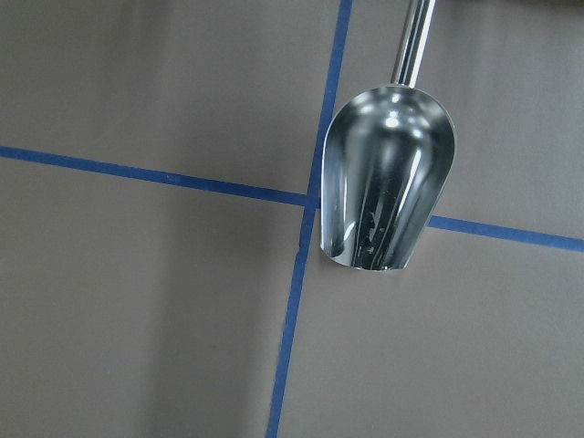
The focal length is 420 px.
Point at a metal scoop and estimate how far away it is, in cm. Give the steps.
Pixel: (389, 187)
Opposite edges: (335, 115), (453, 154)
Size in the image = √((453 − 335)² + (154 − 115)²) = 124 px
Physical size ≈ 9.1 cm
Distance = focal length × physical size / size in the image = 420 × 9.1 / 124 = 30.8 cm
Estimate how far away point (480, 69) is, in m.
0.348
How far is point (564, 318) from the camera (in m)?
0.348
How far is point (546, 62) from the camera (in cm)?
34.5
